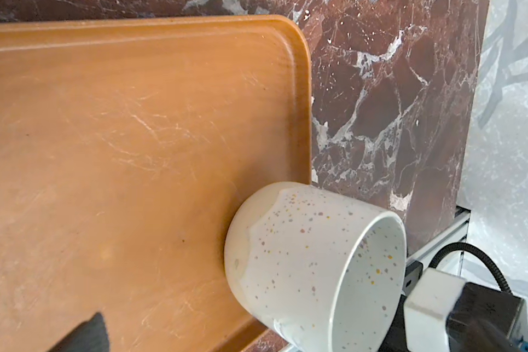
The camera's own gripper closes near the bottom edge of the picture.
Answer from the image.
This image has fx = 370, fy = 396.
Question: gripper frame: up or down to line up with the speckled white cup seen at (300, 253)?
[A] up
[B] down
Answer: B

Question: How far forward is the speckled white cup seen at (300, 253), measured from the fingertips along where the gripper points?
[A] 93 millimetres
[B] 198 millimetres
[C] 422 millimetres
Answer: A

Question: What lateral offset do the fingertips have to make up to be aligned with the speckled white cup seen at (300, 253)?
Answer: Right 11 millimetres

